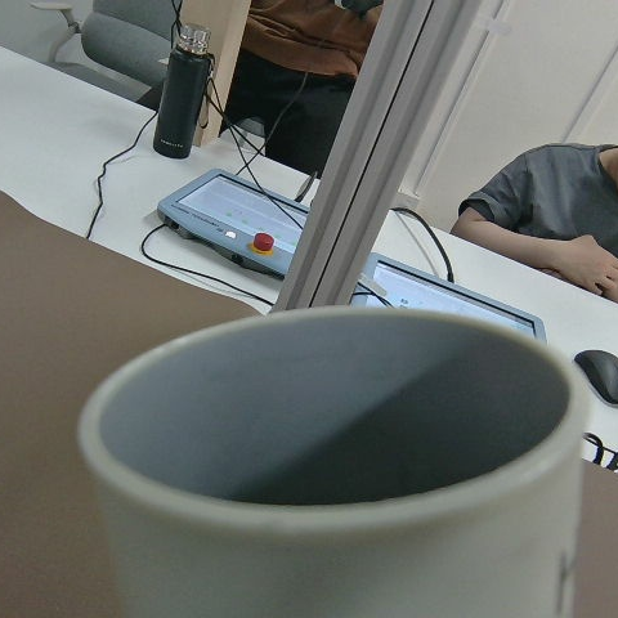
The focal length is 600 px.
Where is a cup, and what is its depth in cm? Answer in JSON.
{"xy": [337, 462], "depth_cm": 14.5}
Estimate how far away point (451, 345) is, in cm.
13.0
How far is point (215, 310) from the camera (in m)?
0.583
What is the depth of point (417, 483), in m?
0.140
